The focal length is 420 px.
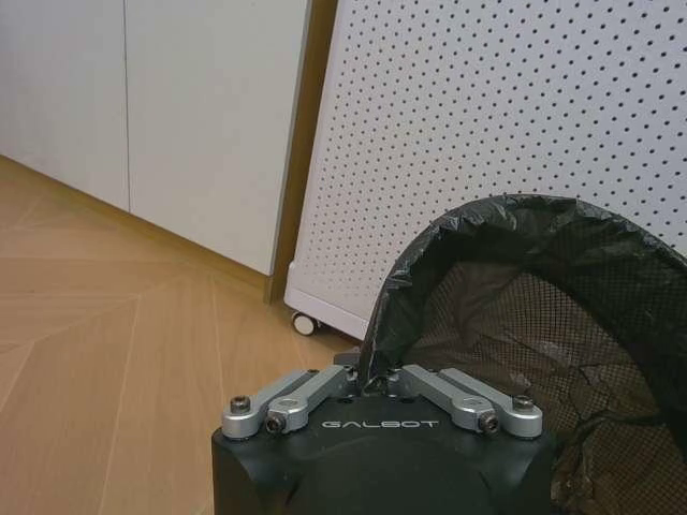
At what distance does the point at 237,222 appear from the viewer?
820 mm

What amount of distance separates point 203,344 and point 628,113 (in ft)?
2.283

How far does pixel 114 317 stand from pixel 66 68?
0.567m

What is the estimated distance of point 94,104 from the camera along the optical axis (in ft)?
2.928

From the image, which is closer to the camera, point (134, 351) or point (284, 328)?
point (134, 351)

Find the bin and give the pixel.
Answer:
[537,323]

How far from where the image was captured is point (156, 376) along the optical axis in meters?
0.648

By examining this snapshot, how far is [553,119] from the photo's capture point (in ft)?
1.675

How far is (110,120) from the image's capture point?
0.889 m

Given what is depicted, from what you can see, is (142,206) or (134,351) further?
(142,206)

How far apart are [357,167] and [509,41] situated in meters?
0.258

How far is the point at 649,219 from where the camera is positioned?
1.643ft

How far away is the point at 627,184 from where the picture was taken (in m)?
0.498

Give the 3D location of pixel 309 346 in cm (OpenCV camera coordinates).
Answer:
(-6.7, 15.3, 78.8)

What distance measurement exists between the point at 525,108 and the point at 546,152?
0.199 ft

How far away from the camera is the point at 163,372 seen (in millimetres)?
655

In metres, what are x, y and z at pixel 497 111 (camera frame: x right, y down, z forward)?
(0.192, -0.194, 0.534)

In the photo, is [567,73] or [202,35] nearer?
[567,73]
